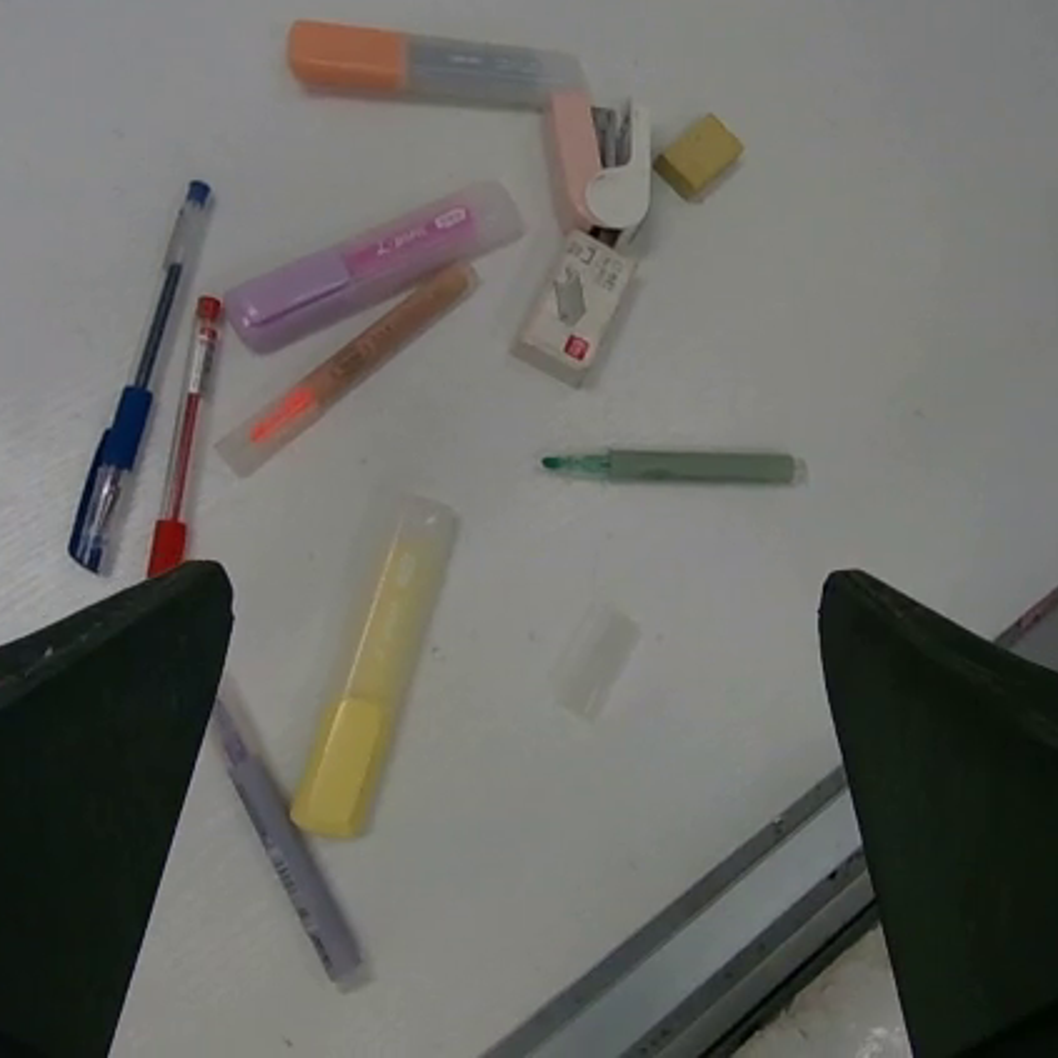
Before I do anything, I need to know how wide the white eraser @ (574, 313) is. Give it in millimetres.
Just about 28 millimeters.
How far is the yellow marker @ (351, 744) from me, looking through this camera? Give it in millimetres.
Around 320 millimeters.
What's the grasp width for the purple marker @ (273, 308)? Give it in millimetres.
About 24 millimeters, judging by the image.
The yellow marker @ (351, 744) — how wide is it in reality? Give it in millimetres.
Approximately 22 millimeters.
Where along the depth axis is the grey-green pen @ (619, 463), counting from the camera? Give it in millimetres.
Estimated at 374 millimeters.
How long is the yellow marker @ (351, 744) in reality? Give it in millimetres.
Maybe 117 millimeters.
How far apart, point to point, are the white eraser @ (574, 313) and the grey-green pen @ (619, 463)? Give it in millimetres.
Straight line: 60 millimeters.
